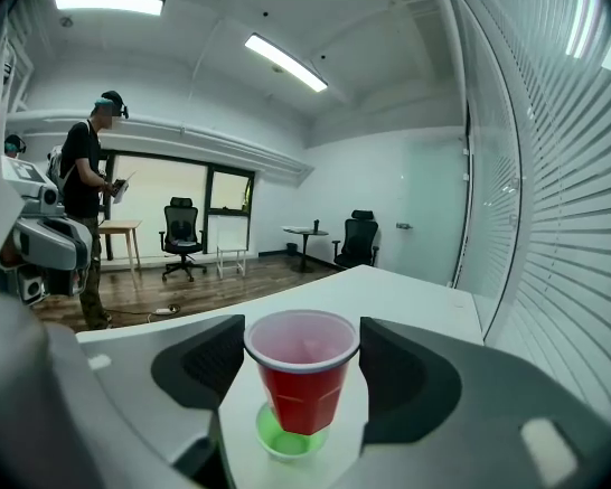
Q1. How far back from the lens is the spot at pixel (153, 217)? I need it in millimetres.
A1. 2380 millimetres or so.

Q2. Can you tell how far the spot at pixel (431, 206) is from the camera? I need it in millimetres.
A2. Somewhere near 2066 millimetres.

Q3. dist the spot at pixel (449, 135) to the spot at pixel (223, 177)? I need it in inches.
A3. I'd say 158.5 inches.

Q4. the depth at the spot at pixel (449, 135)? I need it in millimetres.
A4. Around 1732 millimetres.

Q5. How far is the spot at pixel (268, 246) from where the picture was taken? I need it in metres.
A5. Roughly 3.927 metres.

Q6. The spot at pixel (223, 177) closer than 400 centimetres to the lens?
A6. Yes

